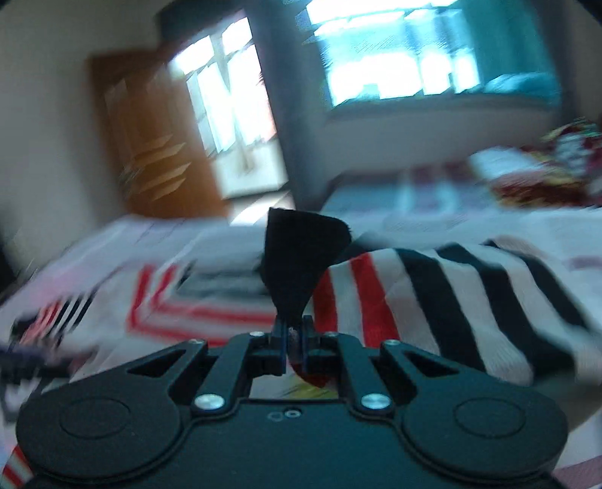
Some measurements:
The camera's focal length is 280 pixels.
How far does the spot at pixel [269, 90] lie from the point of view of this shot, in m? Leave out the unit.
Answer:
1.613
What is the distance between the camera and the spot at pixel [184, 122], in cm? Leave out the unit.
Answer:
201.8
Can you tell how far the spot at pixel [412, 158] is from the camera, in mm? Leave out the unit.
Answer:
1692
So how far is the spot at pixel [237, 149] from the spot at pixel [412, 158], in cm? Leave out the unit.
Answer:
256.2
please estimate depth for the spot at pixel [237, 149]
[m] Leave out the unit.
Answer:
3.578
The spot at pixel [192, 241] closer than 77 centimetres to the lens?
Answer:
Yes
